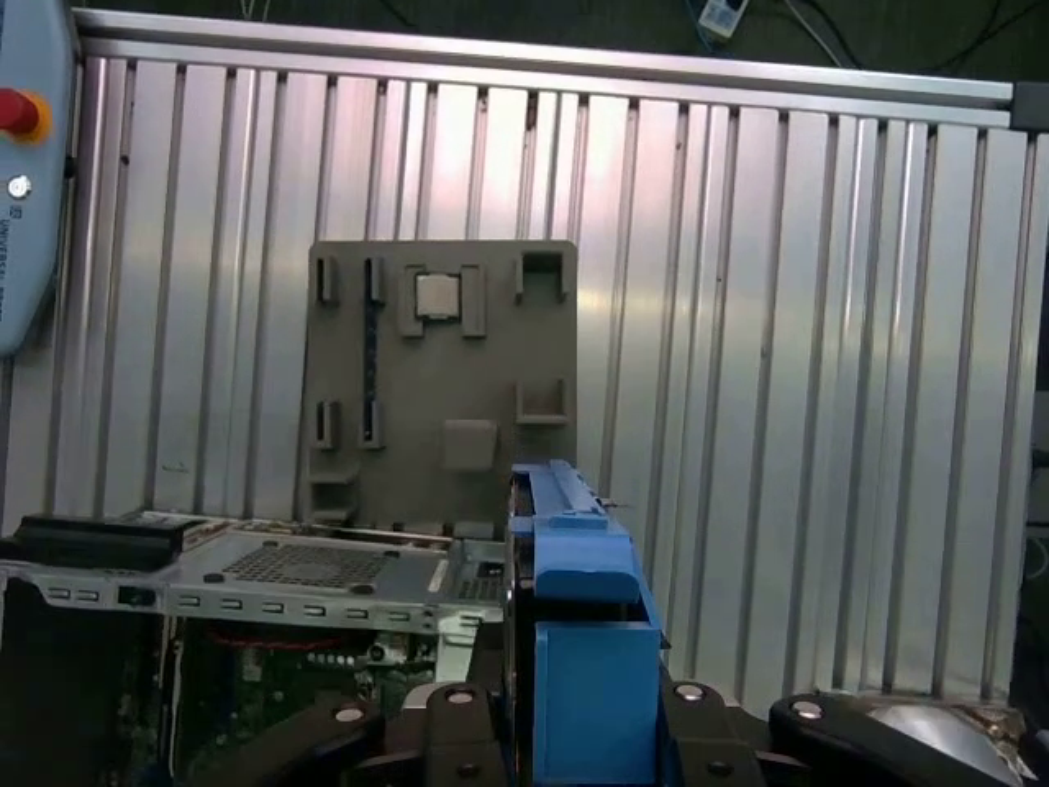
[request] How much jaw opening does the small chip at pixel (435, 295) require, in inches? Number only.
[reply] 1.3
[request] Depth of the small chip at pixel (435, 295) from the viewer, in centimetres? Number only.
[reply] 49.5
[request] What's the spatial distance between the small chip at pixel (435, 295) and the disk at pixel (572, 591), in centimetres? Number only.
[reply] 40.7
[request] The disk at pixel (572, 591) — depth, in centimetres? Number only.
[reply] 11.2
